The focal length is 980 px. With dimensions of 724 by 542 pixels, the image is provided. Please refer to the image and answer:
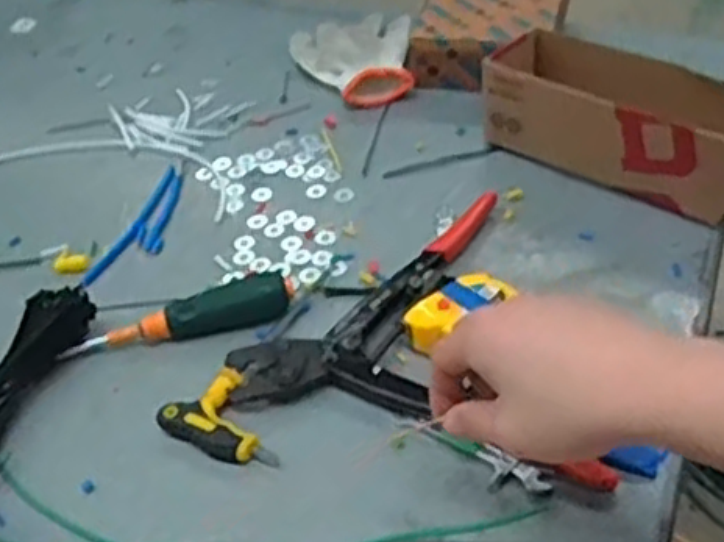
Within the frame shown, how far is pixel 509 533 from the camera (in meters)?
0.57

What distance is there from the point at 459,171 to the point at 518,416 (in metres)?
0.42

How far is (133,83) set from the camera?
3.468 ft

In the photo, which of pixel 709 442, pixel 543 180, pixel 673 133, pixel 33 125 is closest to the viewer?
pixel 709 442

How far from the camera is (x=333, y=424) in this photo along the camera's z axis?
2.148 ft

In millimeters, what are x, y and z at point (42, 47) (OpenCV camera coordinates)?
(-361, -254, 1136)

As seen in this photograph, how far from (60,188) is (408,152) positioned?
31.8cm

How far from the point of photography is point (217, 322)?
741 mm

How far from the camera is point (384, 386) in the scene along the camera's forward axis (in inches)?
26.29

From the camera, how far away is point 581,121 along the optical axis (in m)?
0.80

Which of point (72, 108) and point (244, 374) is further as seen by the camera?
point (72, 108)

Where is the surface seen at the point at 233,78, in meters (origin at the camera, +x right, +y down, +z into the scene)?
(-0.135, -0.202, 1.040)

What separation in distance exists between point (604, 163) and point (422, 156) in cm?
17.3

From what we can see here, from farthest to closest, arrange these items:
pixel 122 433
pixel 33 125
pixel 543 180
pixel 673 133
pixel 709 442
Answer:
1. pixel 33 125
2. pixel 543 180
3. pixel 673 133
4. pixel 122 433
5. pixel 709 442

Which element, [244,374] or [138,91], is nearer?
[244,374]

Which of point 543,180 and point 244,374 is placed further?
point 543,180

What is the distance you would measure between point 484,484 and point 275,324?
21.7 cm

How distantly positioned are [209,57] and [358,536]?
652 mm

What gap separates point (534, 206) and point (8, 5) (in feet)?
2.46

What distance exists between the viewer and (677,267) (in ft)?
2.42

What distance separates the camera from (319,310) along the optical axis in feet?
2.44

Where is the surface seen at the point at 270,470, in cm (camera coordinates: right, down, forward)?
(-5.7, 12.7, 63.5)

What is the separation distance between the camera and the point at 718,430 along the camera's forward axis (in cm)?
43.6
